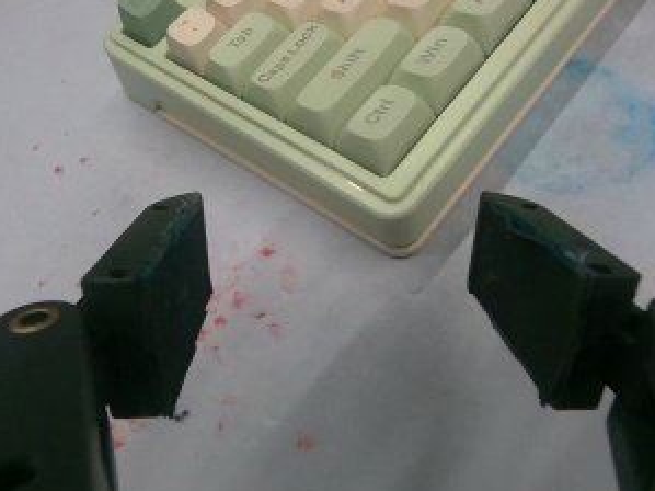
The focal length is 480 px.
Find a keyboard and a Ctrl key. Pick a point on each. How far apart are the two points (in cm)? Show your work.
Keyboard: pixel (362, 95), depth ≈ 13.1 cm
Ctrl key: pixel (395, 117), depth ≈ 12.2 cm
Offset across the image ≈ 1.2 cm
Depth offset = 13.1 - 12.2 = 0.9 cm
Total distance = sqrt(offset across the image^2 + depth offset^2) = sqrt(1.2^2 + 0.9^2) = 1.5 cm
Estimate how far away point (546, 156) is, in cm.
13.6
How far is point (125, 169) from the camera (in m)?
0.186
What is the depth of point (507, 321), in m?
0.092
